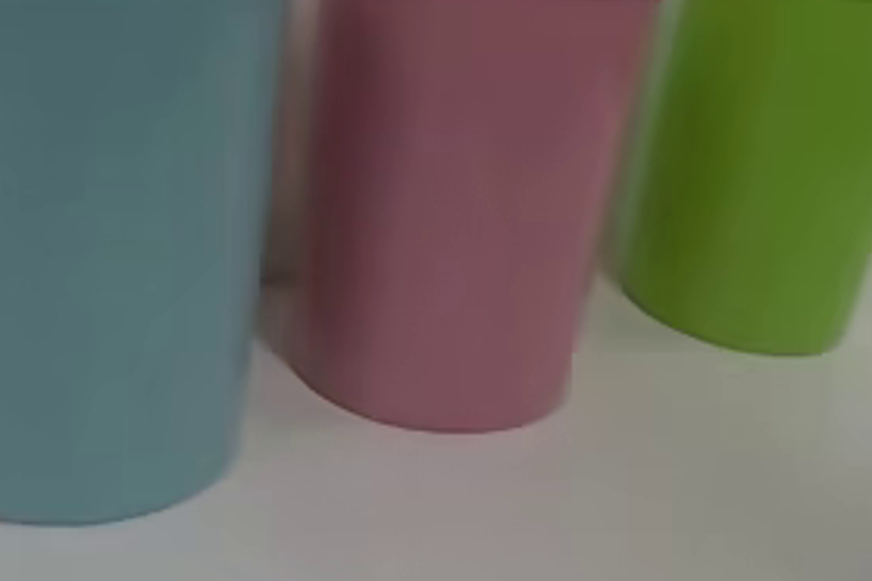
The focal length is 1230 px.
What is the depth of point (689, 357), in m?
0.73
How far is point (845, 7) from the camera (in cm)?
65.6
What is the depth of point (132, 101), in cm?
41.7
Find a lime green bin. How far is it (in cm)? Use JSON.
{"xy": [786, 120], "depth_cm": 68.8}
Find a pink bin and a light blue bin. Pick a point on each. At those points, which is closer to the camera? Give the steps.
Pink bin: pixel (467, 126), depth ≈ 53.3 cm
Light blue bin: pixel (67, 154), depth ≈ 41.9 cm
Comparison: 41.9 < 53.3
Closer to the camera: light blue bin
